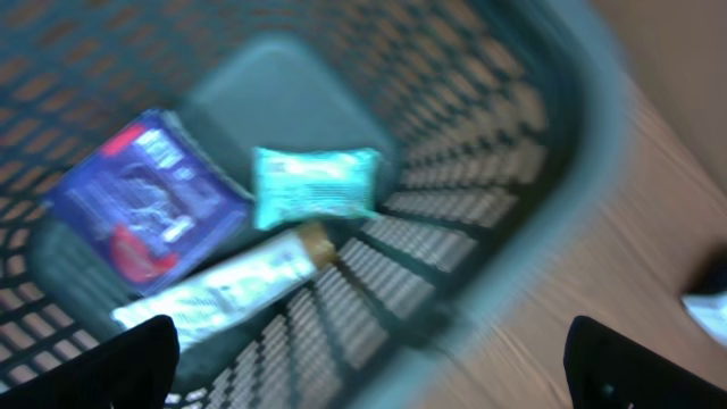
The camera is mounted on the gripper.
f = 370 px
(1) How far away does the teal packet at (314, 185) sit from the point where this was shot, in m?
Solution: approx. 0.390 metres
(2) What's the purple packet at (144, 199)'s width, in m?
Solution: approx. 0.124 metres
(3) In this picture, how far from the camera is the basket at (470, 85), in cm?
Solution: approx. 25.2 centimetres
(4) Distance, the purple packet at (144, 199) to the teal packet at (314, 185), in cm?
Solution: approx. 15.7 centimetres
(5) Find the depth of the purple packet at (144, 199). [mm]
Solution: approx. 328 millimetres
